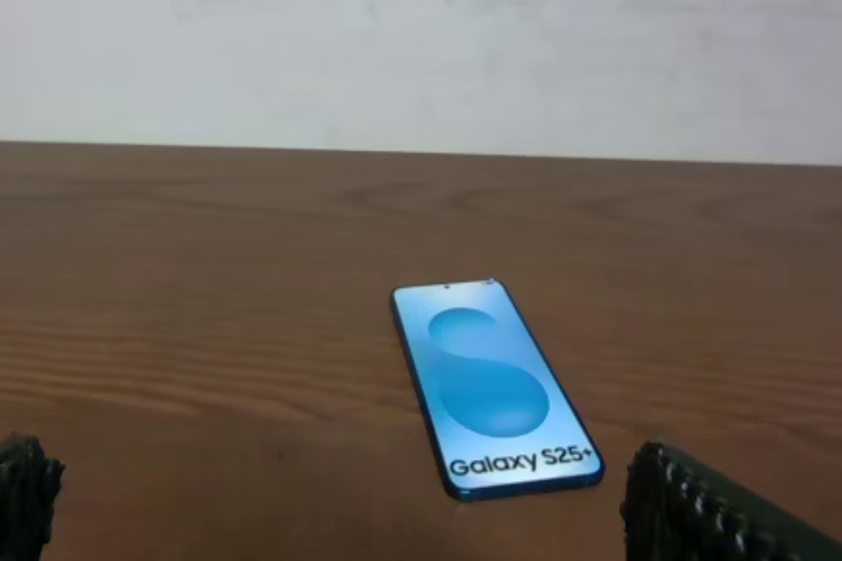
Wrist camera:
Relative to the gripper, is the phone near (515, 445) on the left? No.
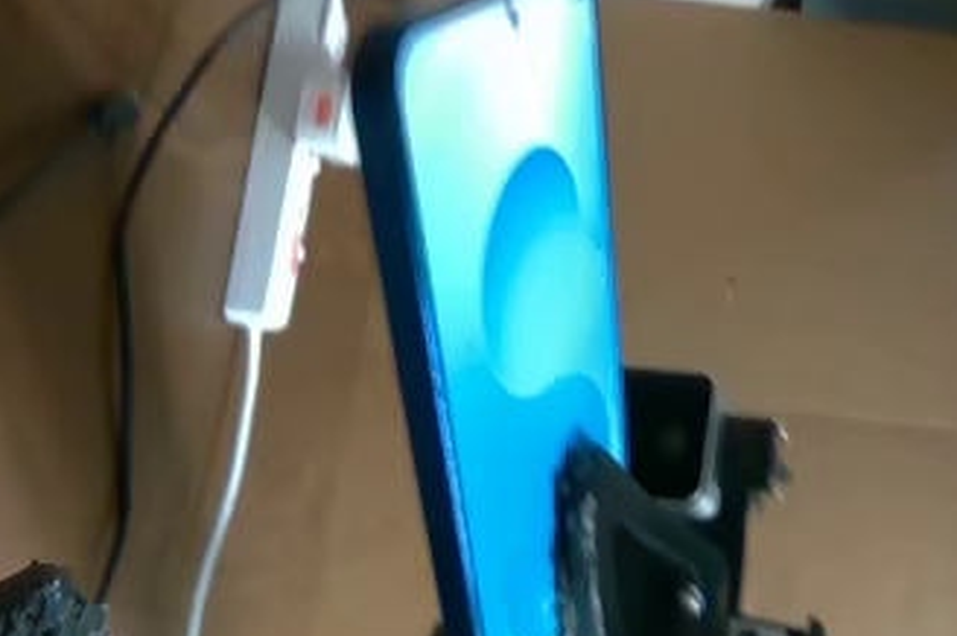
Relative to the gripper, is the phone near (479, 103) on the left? Yes.
